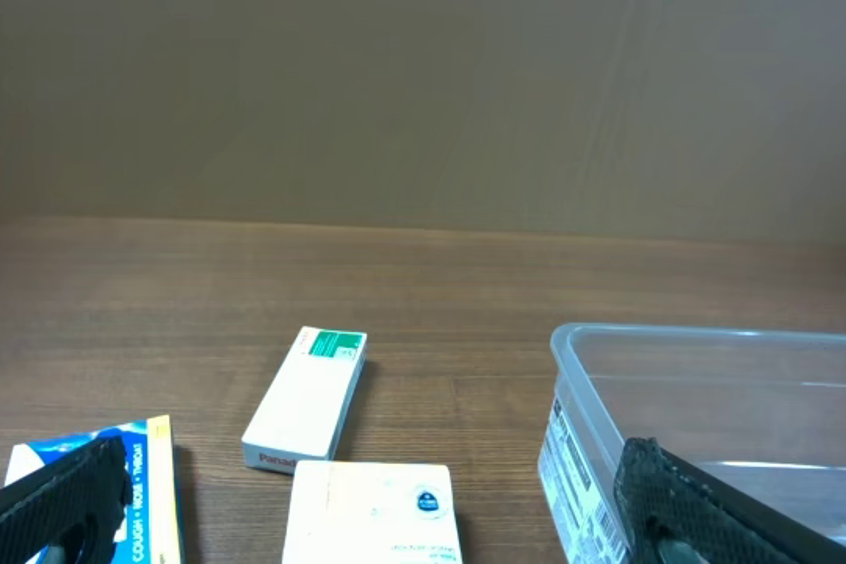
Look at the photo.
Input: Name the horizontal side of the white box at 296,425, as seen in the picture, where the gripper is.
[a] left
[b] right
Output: b
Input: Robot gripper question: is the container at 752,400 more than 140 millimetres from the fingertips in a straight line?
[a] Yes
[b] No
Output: a
